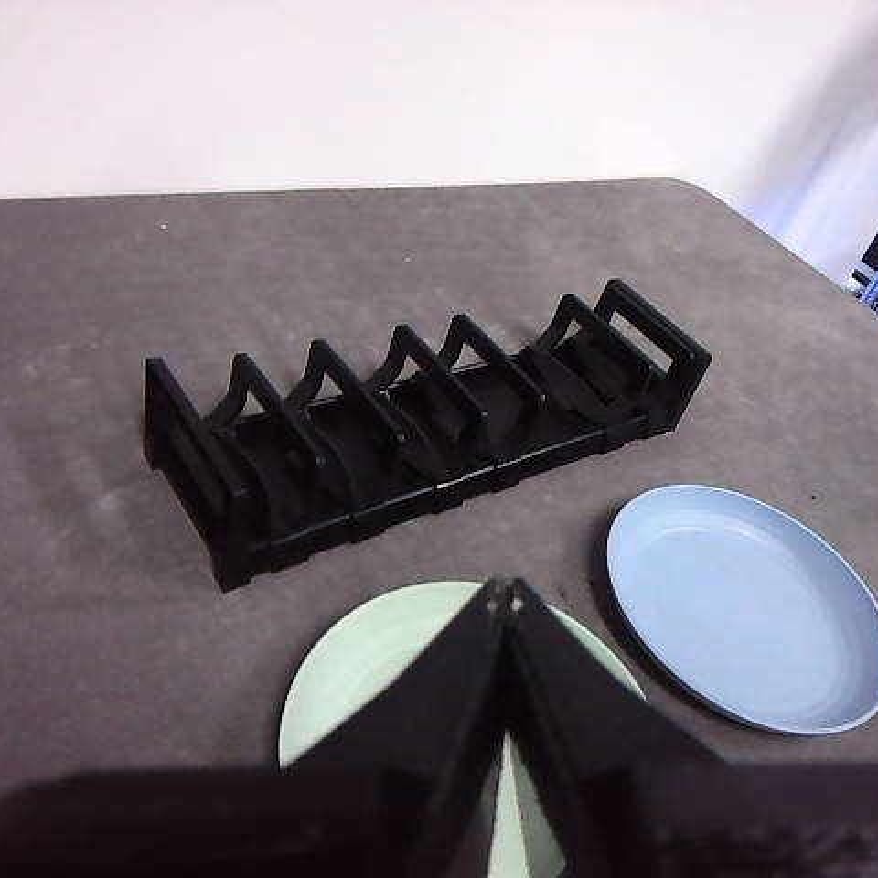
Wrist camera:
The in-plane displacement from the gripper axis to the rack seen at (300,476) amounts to 12 cm to the left and 12 cm down.
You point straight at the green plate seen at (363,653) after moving 8 cm to the left and 19 cm down.
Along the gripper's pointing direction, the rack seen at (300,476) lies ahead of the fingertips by 34 cm.
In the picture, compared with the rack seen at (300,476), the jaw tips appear lower.
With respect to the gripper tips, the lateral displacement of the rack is 12 cm to the left.
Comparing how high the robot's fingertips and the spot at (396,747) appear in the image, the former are higher.
